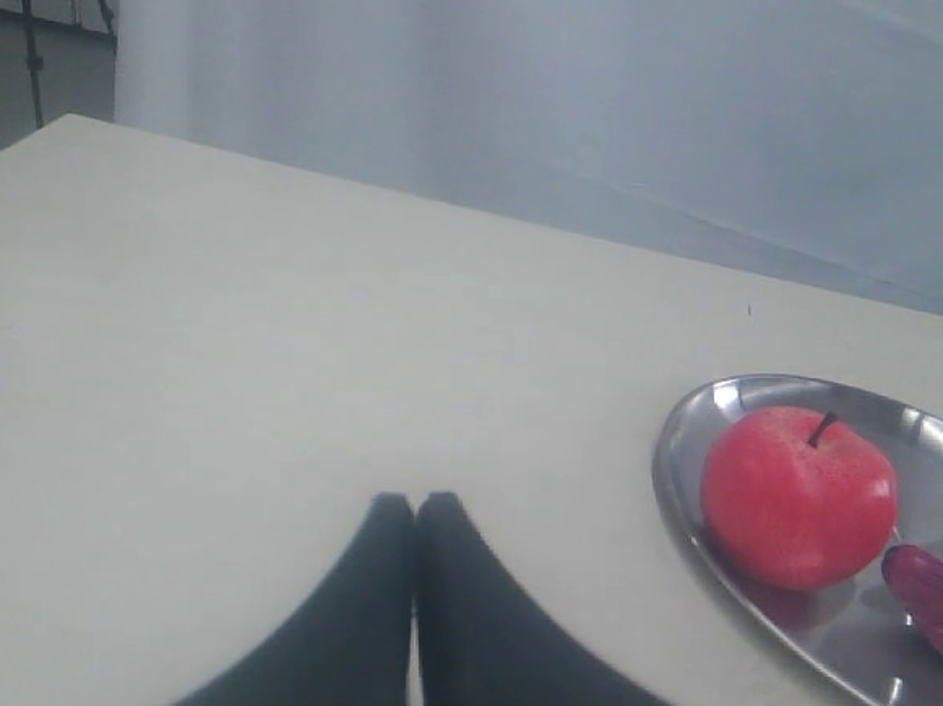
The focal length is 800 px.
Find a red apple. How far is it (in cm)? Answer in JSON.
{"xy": [797, 495], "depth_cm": 33.5}
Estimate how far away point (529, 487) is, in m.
0.399
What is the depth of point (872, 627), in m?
0.354
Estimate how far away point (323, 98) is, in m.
0.994
